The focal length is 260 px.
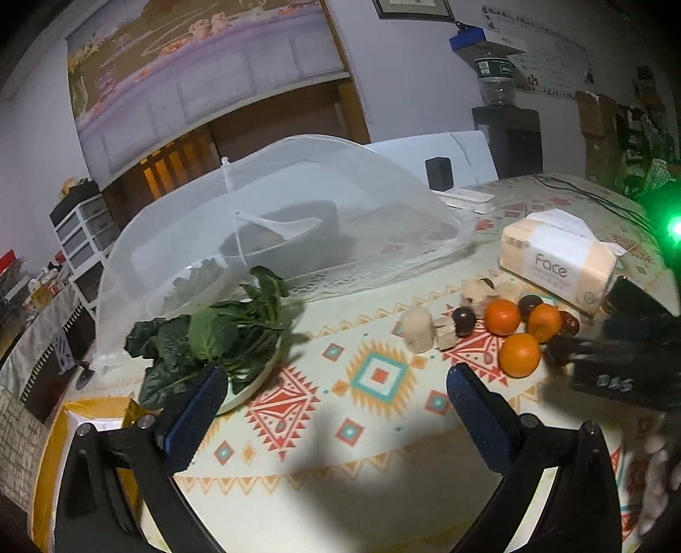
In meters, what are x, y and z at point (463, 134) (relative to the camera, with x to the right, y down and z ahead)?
(0.435, -0.534, 0.713)

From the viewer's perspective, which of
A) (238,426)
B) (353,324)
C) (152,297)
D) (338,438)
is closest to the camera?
(338,438)

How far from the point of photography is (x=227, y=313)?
9.17 inches

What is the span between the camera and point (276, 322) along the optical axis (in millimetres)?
268

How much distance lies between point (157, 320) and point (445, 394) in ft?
1.062

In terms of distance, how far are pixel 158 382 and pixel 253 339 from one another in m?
0.107

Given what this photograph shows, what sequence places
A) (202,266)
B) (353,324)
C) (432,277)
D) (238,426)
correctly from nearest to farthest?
(238,426) < (353,324) < (432,277) < (202,266)

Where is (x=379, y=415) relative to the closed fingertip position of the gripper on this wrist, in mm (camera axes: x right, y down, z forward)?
(32, 63, 52)

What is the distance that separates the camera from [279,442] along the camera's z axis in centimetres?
18.2

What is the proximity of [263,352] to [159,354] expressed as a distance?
0.395 feet

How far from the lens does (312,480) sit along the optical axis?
150 millimetres

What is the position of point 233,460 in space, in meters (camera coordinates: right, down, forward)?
(-0.087, 0.144, 0.172)

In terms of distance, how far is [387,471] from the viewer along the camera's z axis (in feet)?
0.473

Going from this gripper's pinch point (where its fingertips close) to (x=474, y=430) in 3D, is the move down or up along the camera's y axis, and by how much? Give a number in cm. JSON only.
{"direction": "down", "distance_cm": 1.8}

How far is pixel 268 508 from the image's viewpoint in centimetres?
13.3

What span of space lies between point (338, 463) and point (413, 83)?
1.519 meters

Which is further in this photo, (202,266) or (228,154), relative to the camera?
(228,154)

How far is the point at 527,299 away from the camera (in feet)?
0.656

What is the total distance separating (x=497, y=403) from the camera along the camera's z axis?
7.1 centimetres

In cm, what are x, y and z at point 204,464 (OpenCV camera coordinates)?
(-11.8, 15.6, 17.0)

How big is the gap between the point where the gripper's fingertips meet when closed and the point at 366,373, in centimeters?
10.1

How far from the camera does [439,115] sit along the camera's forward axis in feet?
3.667

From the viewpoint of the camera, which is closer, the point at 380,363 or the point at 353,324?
the point at 380,363

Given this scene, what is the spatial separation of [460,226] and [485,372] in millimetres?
186

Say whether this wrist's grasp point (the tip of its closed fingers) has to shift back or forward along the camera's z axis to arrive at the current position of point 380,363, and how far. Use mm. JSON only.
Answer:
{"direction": "forward", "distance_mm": 95}

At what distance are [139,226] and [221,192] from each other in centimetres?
17.2

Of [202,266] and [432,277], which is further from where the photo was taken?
[202,266]
